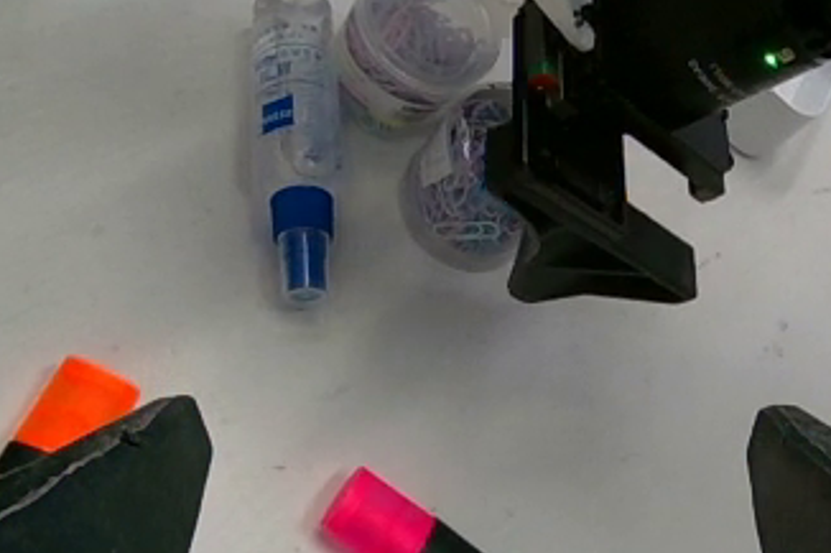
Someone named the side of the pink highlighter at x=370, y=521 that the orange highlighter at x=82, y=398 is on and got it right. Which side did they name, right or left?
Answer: left
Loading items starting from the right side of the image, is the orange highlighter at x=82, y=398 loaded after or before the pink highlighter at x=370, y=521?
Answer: after
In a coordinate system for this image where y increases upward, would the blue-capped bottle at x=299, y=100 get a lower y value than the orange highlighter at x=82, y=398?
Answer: no
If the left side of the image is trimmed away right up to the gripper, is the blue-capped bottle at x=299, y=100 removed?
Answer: yes
